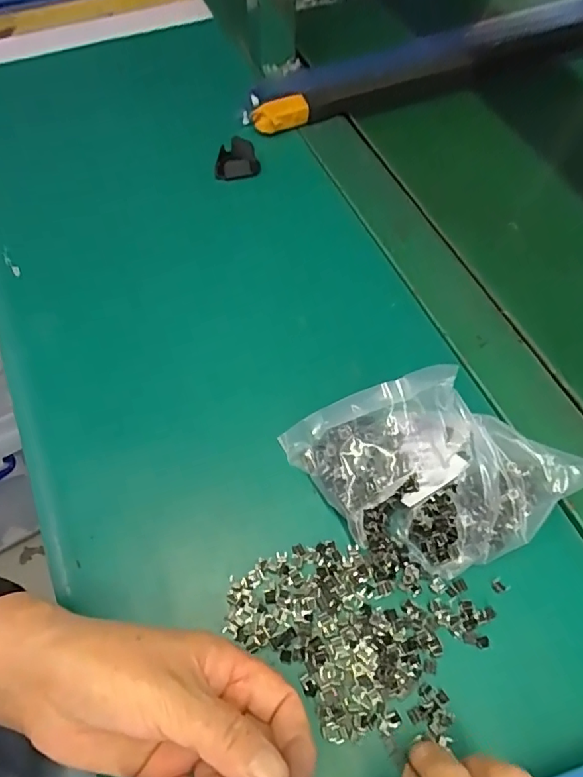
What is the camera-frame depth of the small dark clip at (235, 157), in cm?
45.7
